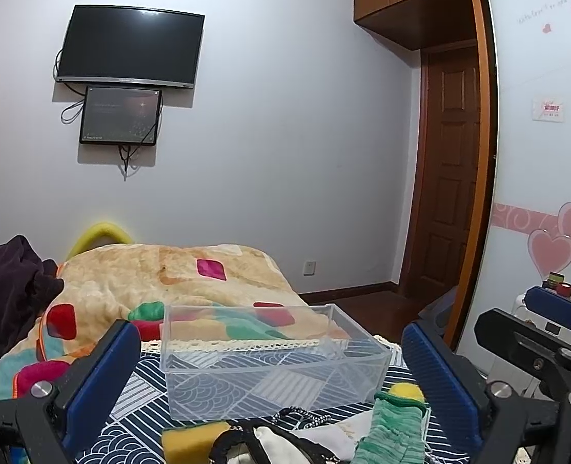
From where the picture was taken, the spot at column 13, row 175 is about 1.11 m away.
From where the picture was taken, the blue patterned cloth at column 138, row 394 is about 0.30 m away.
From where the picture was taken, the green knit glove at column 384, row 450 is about 0.20 m away.
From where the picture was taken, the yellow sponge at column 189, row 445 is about 0.21 m away.
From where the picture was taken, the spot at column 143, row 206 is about 1.50 m away.
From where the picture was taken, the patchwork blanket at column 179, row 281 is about 0.78 m away.
